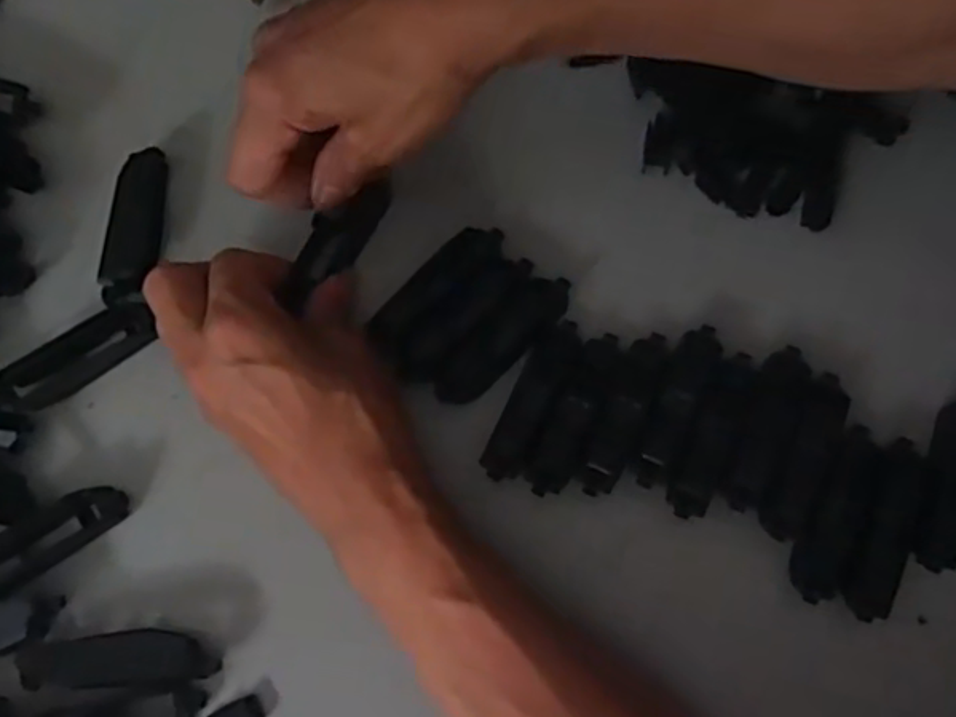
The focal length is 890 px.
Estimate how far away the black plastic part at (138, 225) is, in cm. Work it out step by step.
Edge pixels: (153, 146), (120, 304)
Actual size ~ 7.1 cm
Size in pixels = sqrt((153 - 120)**2 + (304 - 146)**2) = 161 px
Distance from the camera = focal length * actual size / size in pixels = 890 * 7.1 / 161 = 39.2 cm
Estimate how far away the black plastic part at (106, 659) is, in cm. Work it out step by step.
Edge pixels: (17, 659), (221, 659)
Actual size ~ 7.9 cm
Size in pixels = 221 - 17 = 204 px
Distance from the camera = focal length * actual size / size in pixels = 890 * 7.9 / 204 = 34.5 cm
